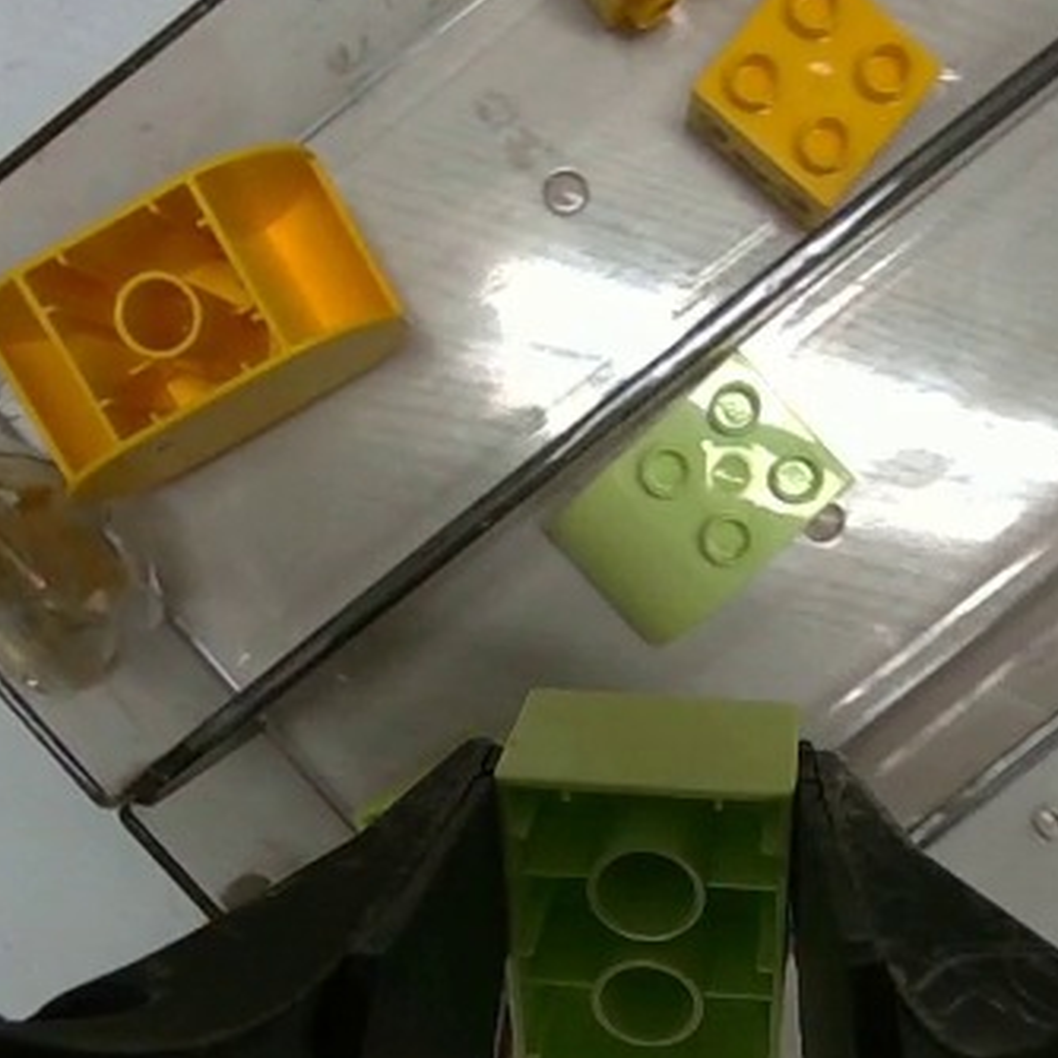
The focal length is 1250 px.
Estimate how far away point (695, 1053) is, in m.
0.150
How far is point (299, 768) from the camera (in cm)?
24.1
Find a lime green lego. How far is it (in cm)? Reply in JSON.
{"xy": [647, 806], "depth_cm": 13.8}
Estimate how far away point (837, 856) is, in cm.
10.6
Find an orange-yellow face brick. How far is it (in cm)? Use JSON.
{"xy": [825, 77], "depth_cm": 21.3}
